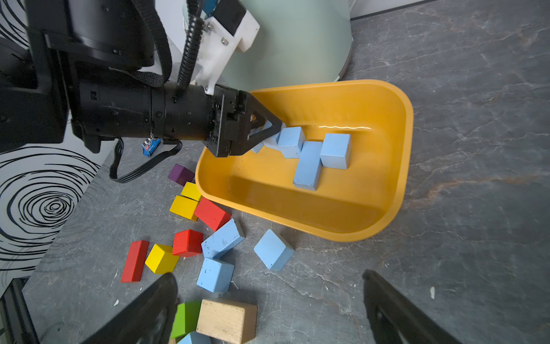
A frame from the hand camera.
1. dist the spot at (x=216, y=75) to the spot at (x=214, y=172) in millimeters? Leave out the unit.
133
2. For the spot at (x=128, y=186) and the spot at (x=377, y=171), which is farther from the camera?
spot at (x=128, y=186)
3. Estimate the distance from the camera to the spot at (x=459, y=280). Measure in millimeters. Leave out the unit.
164
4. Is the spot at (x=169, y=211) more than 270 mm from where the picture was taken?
yes
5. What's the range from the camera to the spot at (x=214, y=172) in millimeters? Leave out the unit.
290
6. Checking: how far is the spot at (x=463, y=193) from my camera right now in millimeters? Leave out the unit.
186
